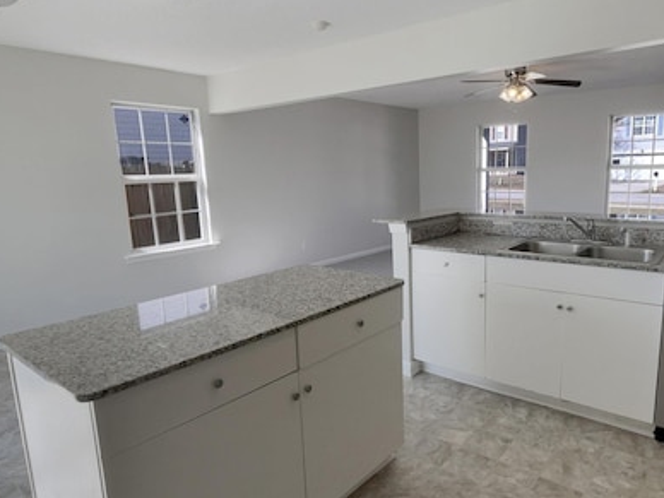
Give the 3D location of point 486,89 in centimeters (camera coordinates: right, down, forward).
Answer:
(196, -199, 559)

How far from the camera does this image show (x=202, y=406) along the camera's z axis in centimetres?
140

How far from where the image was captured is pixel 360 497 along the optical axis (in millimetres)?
2039

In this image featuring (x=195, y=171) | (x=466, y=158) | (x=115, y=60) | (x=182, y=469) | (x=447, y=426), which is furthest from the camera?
(x=466, y=158)

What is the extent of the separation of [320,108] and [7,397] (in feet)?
15.4

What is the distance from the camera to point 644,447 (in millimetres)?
2118

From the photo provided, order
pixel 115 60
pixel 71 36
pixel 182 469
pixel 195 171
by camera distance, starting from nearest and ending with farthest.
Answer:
pixel 182 469 < pixel 71 36 < pixel 115 60 < pixel 195 171

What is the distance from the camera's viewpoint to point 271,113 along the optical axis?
5912 millimetres

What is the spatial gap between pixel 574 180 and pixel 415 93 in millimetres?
2550

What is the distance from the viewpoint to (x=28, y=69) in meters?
4.20

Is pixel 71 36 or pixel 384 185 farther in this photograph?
pixel 384 185

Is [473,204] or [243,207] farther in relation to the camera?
[473,204]

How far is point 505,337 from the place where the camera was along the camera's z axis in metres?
2.65

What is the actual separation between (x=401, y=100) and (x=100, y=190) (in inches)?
161

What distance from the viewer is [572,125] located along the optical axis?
604cm

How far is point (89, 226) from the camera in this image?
15.1 ft

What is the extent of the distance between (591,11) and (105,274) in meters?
4.49

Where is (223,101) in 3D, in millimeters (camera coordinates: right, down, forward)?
(-1092, -1551, 5156)

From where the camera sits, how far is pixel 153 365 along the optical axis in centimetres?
131

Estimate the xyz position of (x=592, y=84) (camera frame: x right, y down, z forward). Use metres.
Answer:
(3.26, -2.05, 5.38)

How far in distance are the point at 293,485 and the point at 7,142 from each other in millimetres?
3834

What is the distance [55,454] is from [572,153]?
21.4 feet

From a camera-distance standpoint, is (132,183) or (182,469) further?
(132,183)
